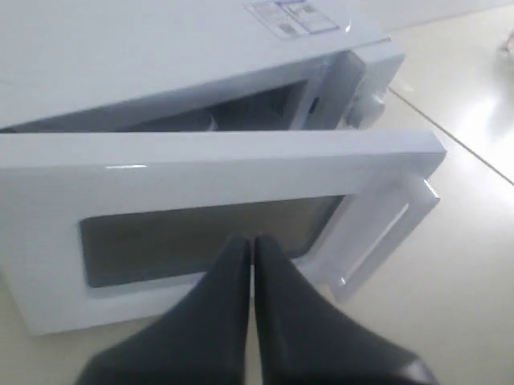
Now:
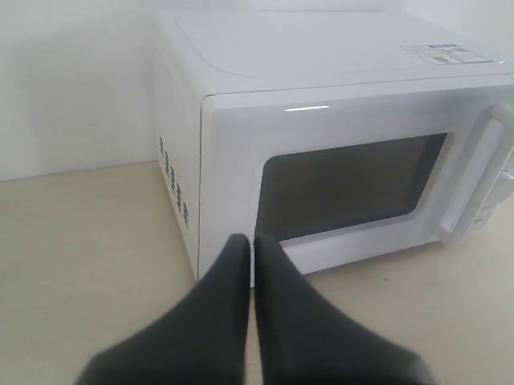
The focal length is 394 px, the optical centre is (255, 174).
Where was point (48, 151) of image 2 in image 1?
out of view
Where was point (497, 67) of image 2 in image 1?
[343, 38]
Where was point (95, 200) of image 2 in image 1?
out of view
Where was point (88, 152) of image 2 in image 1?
out of view
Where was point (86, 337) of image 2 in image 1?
out of view
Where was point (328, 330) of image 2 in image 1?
on the gripper
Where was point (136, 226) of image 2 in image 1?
out of view
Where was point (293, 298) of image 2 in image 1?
on the gripper
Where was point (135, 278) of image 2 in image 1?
out of view
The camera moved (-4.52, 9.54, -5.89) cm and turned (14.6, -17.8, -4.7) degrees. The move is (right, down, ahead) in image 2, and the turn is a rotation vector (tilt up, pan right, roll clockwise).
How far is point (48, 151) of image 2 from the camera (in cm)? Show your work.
In image 1: out of view, so can't triangulate
Depth by eye ≈ 60.4 cm
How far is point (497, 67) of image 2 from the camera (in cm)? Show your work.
In image 1: (343, 38)
Lens distortion: small
Corrected for the turn = (343, 38) rotated by (-14.6, 17.8, 4.7) degrees = (485, 147)
Disparity in y = 147 - 67 = 80 px
Pixels from centre = 147 - 174 = -27 px
Depth = (focal length * move down - pixels from centre * move ahead) / disparity = (394 * 9.54 - (-27) * (-5.89)) / 80 = (3758.76 - 159.03) / 80 = 3599.73 / 80 = 45.0 cm
